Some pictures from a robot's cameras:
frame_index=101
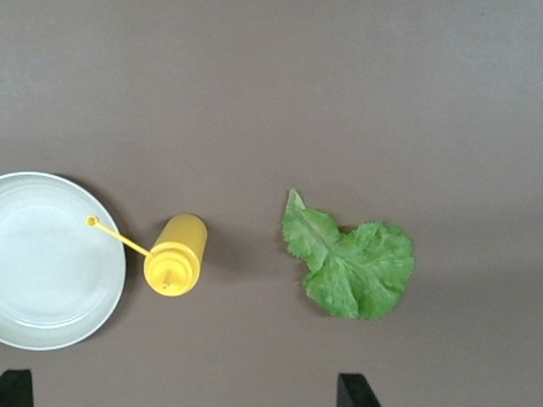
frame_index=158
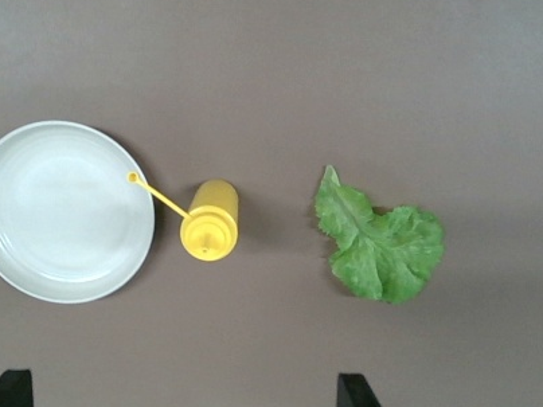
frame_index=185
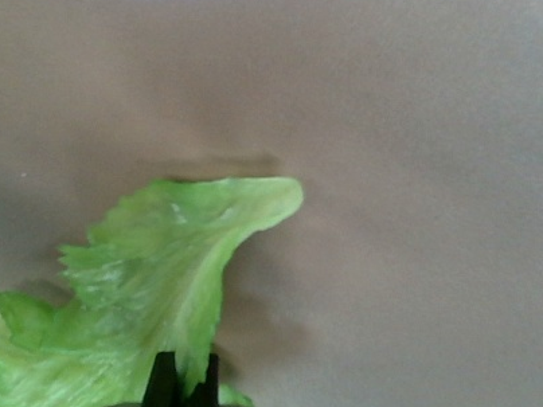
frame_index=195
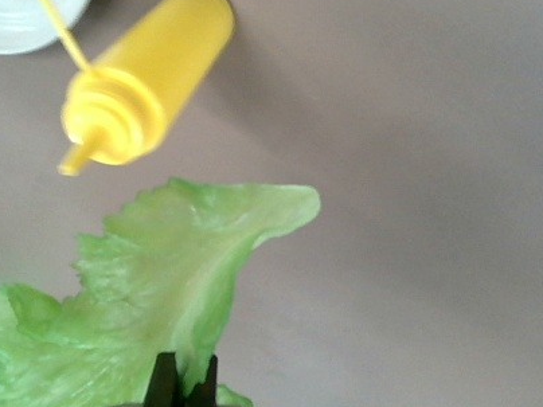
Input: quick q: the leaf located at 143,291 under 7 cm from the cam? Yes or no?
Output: No.
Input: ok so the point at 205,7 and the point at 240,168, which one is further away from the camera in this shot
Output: The point at 240,168.
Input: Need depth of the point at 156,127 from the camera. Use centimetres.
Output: Approx. 23.8 cm.
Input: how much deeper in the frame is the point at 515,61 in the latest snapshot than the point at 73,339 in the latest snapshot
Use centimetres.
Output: Approx. 14.7 cm.
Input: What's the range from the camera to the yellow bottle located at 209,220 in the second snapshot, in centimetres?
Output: Approx. 41.9 cm.
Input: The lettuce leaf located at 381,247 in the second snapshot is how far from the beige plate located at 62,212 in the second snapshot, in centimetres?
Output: Approx. 34.8 cm.
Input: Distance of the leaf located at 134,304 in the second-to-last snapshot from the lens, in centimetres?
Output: Approx. 14.6 cm.
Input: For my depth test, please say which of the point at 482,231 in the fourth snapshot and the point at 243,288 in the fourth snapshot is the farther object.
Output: The point at 243,288 in the fourth snapshot.
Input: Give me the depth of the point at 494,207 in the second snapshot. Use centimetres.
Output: Approx. 58.5 cm.
